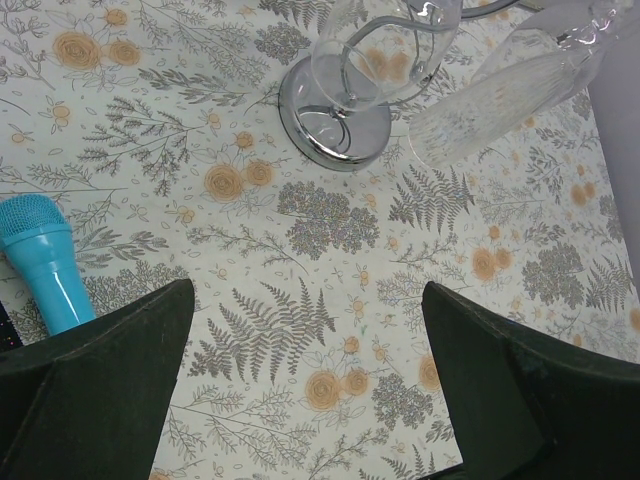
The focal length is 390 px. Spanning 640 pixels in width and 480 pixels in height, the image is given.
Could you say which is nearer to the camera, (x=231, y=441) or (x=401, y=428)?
(x=231, y=441)

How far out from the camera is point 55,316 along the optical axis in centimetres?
29.1

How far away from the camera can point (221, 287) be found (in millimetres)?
382

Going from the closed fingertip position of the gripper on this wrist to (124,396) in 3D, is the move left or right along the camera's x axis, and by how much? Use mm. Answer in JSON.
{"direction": "left", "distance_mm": 45}

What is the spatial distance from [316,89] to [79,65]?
0.24 meters

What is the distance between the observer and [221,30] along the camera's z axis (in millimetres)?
438

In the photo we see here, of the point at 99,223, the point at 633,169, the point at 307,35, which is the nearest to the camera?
the point at 99,223

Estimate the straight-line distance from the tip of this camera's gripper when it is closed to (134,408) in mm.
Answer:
71

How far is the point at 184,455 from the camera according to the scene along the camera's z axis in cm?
34.0

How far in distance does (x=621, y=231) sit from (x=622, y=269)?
7.3 cm

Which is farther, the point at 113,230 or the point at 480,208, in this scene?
the point at 480,208

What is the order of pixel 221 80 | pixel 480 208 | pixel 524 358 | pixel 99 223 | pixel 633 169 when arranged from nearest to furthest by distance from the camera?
pixel 524 358, pixel 99 223, pixel 221 80, pixel 480 208, pixel 633 169

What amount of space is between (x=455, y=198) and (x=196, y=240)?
354 mm

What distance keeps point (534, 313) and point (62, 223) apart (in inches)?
23.27

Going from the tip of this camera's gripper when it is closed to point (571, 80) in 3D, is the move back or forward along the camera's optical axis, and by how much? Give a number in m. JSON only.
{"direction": "forward", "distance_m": 0.107}

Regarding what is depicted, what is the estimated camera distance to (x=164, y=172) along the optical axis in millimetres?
380

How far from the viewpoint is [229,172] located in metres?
0.41

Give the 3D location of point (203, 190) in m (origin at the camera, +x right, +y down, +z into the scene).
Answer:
(-0.109, -0.053, 0.393)

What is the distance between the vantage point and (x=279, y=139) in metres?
0.44

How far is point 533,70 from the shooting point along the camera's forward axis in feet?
0.85

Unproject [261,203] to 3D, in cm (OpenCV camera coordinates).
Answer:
(-5.4, -4.3, 41.7)

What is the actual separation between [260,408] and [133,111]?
0.31m

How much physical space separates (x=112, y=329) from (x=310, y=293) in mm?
332

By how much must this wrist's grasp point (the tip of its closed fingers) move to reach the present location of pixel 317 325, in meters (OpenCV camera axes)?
(0.007, 0.069, 0.267)

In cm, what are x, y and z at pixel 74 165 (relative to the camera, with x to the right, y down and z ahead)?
(-21.3, -7.0, 34.8)

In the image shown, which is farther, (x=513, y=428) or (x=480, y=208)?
(x=480, y=208)

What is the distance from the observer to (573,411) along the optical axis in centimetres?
6.4
